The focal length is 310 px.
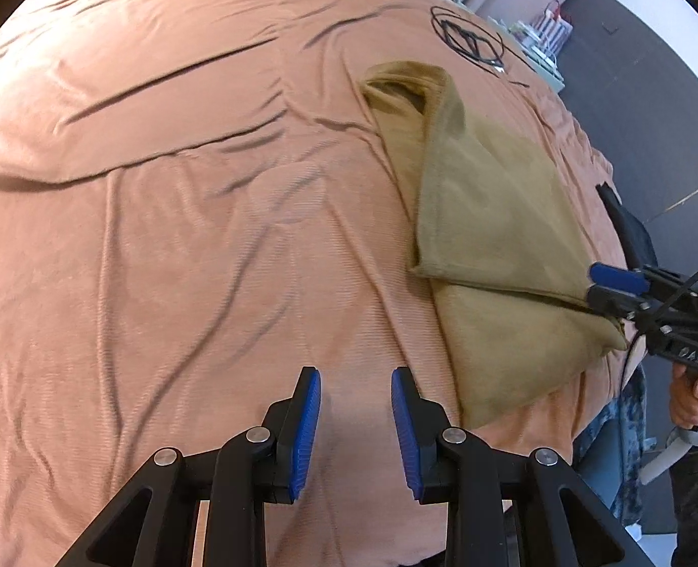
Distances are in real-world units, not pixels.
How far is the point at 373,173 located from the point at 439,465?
0.204 metres

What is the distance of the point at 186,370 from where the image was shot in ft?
0.432

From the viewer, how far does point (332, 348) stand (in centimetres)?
16.4

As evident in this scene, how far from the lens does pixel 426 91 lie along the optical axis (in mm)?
214

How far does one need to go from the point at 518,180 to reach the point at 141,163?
13.65 inches

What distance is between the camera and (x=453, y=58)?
432mm

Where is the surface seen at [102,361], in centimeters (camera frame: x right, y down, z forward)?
(-12.2, 3.7, 11.4)

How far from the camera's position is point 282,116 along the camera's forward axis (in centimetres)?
21.8

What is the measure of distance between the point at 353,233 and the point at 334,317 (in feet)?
0.187

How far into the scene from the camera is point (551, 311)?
0.716 ft

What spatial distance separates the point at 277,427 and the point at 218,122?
210 millimetres

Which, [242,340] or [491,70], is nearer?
[242,340]

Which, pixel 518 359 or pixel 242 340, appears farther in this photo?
pixel 518 359

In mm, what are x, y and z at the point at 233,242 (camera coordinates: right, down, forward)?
(-65, -23, 165)

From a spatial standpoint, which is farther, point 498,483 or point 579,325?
point 579,325

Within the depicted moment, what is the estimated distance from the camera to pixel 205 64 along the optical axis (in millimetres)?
216

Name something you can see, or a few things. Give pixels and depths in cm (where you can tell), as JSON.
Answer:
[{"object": "grey floor", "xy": [663, 111]}, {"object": "olive-green garment", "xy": [492, 226], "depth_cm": 21.9}, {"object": "black line drawing", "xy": [469, 40], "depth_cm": 49.6}, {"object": "salmon bedspread", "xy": [173, 247], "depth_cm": 15.1}]

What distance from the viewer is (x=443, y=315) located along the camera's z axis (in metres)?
0.191
